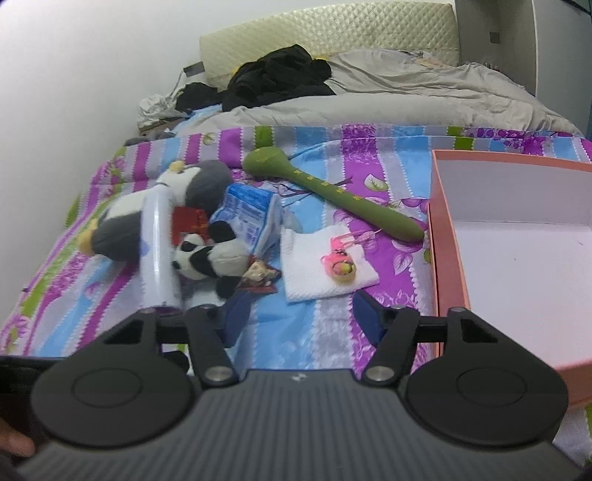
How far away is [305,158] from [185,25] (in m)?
1.899

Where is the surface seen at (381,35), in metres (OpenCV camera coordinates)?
(0.543, -1.296, 1.429)

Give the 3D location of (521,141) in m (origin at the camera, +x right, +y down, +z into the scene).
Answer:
(0.535, -0.215, 0.473)

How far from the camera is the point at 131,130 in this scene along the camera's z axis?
1.545 m

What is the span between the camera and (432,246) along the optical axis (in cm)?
31.2

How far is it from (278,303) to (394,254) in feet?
0.554

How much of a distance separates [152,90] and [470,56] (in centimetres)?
241.3

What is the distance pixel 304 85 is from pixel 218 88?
3.788ft

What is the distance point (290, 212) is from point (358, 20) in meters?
1.698

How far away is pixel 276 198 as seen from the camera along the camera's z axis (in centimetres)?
36.8

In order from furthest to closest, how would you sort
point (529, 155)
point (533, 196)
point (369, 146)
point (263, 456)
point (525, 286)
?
point (369, 146)
point (533, 196)
point (529, 155)
point (525, 286)
point (263, 456)

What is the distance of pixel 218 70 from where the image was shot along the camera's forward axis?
67.26 inches

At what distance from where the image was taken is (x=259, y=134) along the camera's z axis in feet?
2.178

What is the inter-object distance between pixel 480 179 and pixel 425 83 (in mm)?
670

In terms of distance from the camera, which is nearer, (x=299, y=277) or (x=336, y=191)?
(x=299, y=277)

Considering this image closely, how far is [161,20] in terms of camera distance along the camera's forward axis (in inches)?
58.03

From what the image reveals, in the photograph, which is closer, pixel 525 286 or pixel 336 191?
pixel 525 286

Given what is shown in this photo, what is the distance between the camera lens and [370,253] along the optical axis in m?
0.372

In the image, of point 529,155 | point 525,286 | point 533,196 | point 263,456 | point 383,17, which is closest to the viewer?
point 263,456

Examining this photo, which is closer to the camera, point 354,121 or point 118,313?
point 118,313

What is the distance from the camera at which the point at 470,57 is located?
1.413 m

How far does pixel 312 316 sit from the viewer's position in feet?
0.981

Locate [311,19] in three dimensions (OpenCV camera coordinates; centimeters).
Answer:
(8.2, -142.4, 144.8)
